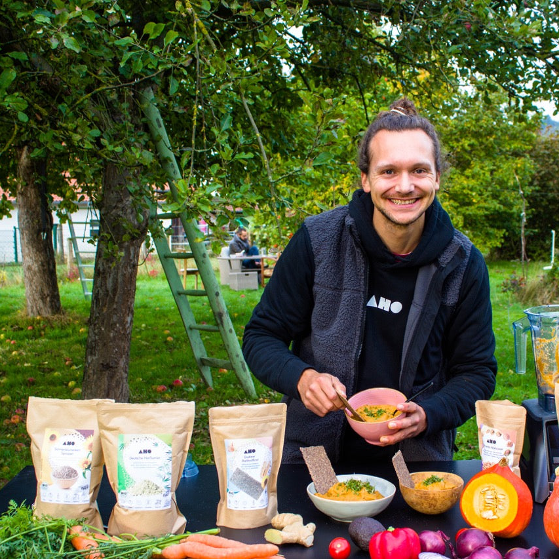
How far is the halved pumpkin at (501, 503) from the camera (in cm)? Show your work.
Opposite edges: (472, 477), (523, 531)
Physical span ~ 17.6 cm
Apparent span = sqrt((523 - 472)**2 + (531 - 477)**2) = 74 px
Focal length ~ 670 px
Depth = focal length * physical span / apparent span = 670 * 17.6 / 74 = 159.4 cm
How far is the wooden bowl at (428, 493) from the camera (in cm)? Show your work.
Opposite edges: (399, 488), (463, 488)
Physical span ~ 16.1 cm
Apparent span = 463 - 399 = 64 px
Depth = focal length * physical span / apparent span = 670 * 16.1 / 64 = 168.5 cm
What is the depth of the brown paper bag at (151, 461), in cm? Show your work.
Opposite edges: (146, 403), (146, 536)
Physical span ~ 31.1 cm
Apparent span = 536 - 403 = 133 px
Depth = focal length * physical span / apparent span = 670 * 31.1 / 133 = 156.7 cm
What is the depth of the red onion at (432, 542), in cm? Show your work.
Opposite edges: (420, 542), (446, 542)
Physical span ~ 5.7 cm
Apparent span = 446 - 420 = 26 px
Depth = focal length * physical span / apparent span = 670 * 5.7 / 26 = 146.9 cm
